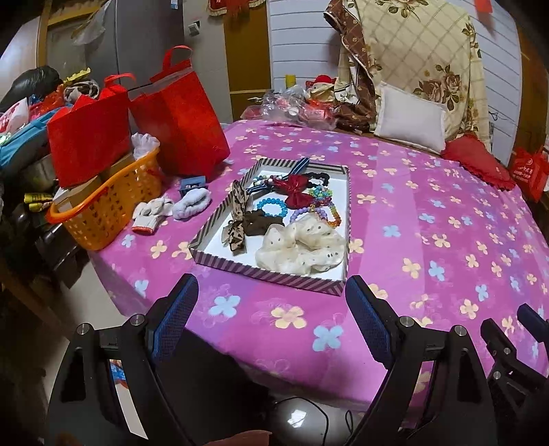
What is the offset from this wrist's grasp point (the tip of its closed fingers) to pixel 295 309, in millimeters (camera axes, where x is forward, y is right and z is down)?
(127, 31, 75)

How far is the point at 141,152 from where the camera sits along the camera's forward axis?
0.40 m

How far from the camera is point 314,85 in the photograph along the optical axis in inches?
41.44

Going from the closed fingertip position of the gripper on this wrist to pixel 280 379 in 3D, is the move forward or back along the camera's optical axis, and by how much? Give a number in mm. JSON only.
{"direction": "forward", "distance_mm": 57}

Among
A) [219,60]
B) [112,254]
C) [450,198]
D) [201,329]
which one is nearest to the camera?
[201,329]

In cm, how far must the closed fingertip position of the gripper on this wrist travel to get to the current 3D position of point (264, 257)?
16.3

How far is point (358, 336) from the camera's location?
0.717ft

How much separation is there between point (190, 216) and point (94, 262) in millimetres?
245

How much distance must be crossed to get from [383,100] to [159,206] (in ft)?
3.90

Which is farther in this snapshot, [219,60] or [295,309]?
[219,60]

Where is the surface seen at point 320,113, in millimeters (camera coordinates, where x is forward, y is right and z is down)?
(946, 251, -560)

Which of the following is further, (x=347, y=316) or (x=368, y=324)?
(x=347, y=316)

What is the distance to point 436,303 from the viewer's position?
22.9cm

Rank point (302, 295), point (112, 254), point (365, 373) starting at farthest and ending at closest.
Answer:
point (112, 254) → point (302, 295) → point (365, 373)

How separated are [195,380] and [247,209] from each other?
315 millimetres

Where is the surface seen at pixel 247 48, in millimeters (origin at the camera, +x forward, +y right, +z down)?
(1071, -160, -1196)

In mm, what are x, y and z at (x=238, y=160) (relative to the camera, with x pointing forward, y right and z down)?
(627, -102, -198)

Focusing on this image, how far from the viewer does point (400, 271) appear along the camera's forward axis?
28.5cm

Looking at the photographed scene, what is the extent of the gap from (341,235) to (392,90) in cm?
109.7

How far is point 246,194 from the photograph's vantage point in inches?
16.32

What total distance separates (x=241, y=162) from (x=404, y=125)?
0.85 metres

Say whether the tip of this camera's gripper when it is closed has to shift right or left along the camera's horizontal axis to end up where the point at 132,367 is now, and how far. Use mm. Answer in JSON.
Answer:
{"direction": "left", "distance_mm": 46}

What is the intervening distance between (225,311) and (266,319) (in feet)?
0.18

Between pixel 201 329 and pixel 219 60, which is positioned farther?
pixel 219 60

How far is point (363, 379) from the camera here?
0.17 meters

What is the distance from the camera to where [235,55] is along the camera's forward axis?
44.54 inches

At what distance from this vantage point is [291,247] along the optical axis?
0.30 m
